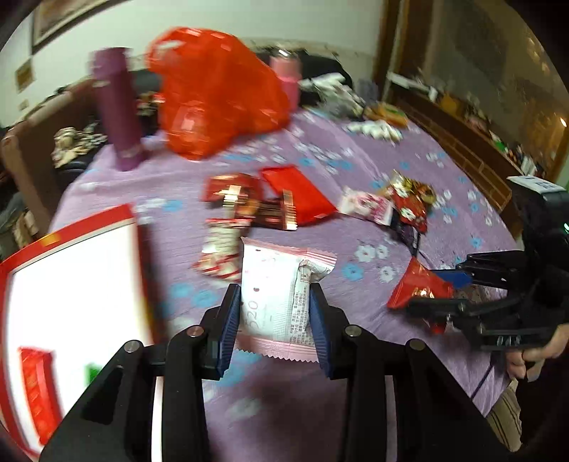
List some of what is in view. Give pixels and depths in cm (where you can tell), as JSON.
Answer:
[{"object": "purple cloth", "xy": [424, 167], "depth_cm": 38.5}, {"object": "white packet", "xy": [275, 288], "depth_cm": 10.9}, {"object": "red box", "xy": [71, 284]}]

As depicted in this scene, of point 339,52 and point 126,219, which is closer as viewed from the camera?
point 126,219

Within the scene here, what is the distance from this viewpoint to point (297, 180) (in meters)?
0.284

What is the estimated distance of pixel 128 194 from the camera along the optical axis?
0.259m

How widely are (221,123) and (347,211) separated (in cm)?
24.5

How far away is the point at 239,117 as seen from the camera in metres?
0.343

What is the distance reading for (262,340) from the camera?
10.8 centimetres

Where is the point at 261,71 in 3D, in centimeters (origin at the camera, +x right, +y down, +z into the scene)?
(-2.4, -30.7, 33.5)

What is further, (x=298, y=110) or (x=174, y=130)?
(x=298, y=110)

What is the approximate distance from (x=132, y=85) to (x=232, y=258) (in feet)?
1.038

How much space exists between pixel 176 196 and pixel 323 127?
0.347 metres

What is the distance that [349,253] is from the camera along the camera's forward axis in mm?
230

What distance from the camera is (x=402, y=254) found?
0.759 ft

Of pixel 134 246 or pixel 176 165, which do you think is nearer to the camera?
pixel 134 246

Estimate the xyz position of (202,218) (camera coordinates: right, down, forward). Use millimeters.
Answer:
(-83, -16, 247)

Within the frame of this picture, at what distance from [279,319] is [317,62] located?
1.721m

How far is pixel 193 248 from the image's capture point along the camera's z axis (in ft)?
0.716

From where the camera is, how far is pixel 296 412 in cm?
12.1
